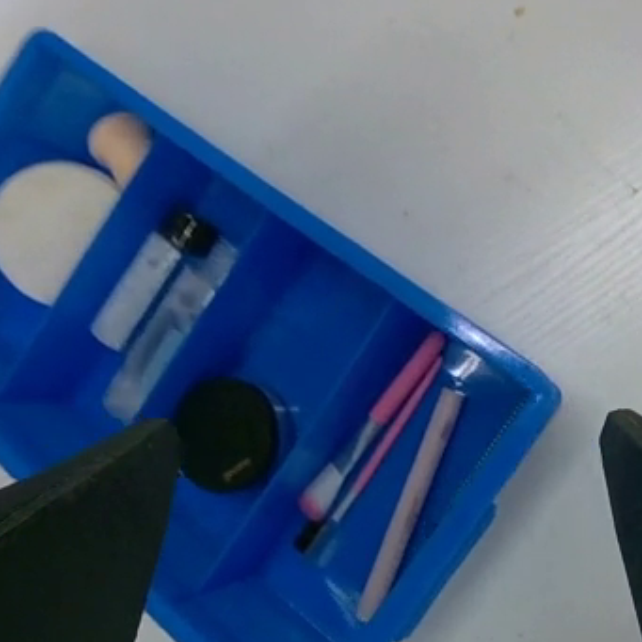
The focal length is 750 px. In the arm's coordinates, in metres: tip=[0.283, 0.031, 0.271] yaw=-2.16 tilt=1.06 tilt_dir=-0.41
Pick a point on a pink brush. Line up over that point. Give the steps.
Pink brush: pixel (321, 496)
Where the gripper would land: (527, 438)
Error right in the image ≈ -0.124 m
Error up in the image ≈ -0.027 m
Image right, in the arm's axes = (cos(yaw), sin(yaw)) = (cos(-2.16), sin(-2.16)) = (-0.556, -0.831)
Image up, in the arm's axes = (-sin(yaw), cos(yaw)) = (0.831, -0.556)
Move = error right × image right + error up × image up = -0.124 × (-0.556, -0.831) + (-0.027) × (0.831, -0.556) = (0.047, 0.118) m
Goal = tip + move = (0.283, 0.031) + (0.047, 0.118) = (0.330, 0.149) m
Distance to move = √(0.047² + 0.118²) = 0.127 m
Already lined up (within 0.02 m)? 0.127 ≥ 0.02, so no
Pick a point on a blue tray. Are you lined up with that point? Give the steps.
Blue tray: pixel (311, 319)
Where the gripper would land: (527, 438)
Error right in the image ≈ -0.130 m
Error up in the image ≈ 0.069 m
Image right, in the arm's axes = (cos(yaw), sin(yaw)) = (cos(-2.16), sin(-2.16)) = (-0.556, -0.831)
Image up, in the arm's axes = (-sin(yaw), cos(yaw)) = (0.831, -0.556)
Move = error right × image right + error up × image up = -0.130 × (-0.556, -0.831) + 0.069 × (0.831, -0.556) = (0.130, 0.070) m
Goal = tip + move = (0.283, 0.031) + (0.130, 0.070) = (0.413, 0.101) m
Distance to move = √(0.130² + 0.070²) = 0.148 m
Lined up (within 0.02 m)? 0.148 ≥ 0.02, so no
